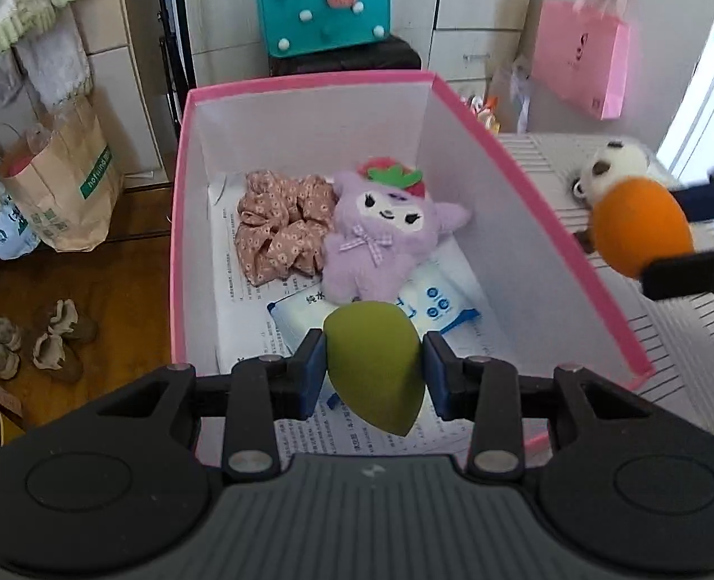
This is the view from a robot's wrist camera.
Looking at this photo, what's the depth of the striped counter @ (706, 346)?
It's 29.1 cm away.
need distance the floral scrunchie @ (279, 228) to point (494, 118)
I'd say 122.4 cm.
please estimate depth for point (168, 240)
Point (168, 240) sits about 117.6 cm away.
